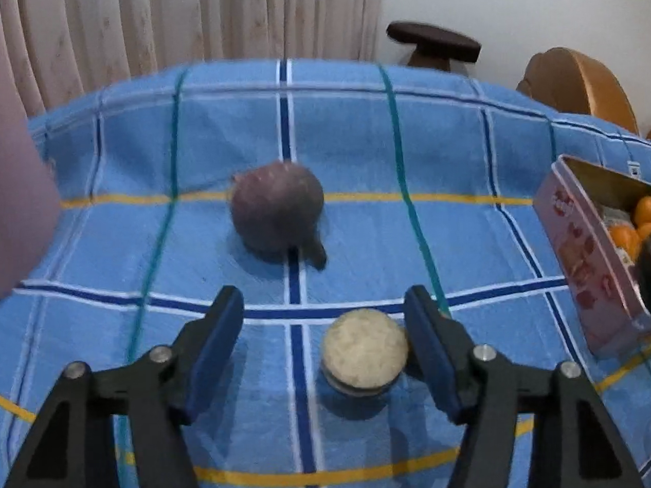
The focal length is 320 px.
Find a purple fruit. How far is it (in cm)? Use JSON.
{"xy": [277, 214], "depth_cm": 14.9}
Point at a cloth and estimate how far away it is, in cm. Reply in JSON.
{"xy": [461, 148], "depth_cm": 21.6}
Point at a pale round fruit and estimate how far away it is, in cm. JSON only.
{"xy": [364, 354], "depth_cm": 10.8}
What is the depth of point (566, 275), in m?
0.167
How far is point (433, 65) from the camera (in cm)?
170.8
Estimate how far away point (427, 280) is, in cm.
16.5
